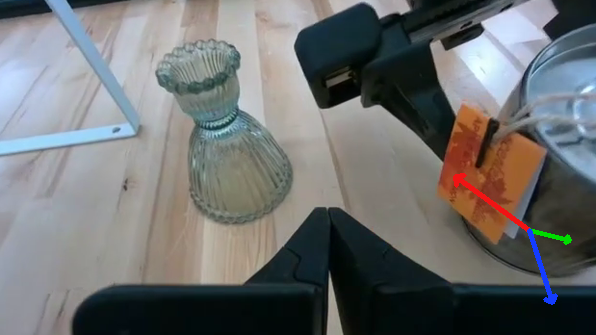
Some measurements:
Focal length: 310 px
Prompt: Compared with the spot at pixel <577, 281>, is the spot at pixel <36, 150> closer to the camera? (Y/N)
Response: N

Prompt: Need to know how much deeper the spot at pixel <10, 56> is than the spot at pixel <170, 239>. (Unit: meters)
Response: 0.180

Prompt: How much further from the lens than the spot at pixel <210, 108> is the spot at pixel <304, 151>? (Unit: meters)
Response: 0.079

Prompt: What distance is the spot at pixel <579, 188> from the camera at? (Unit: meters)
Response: 0.108

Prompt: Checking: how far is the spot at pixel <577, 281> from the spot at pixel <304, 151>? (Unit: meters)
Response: 0.175

